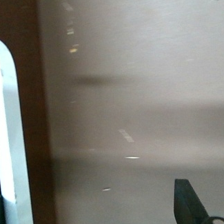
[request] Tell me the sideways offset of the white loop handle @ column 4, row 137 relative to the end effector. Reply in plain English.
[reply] From here, 3.9 cm to the left.
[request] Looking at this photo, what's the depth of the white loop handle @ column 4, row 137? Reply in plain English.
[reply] Depth: 12.1 cm.
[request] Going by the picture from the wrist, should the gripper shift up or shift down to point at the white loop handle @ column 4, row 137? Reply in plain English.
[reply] In the picture, up.
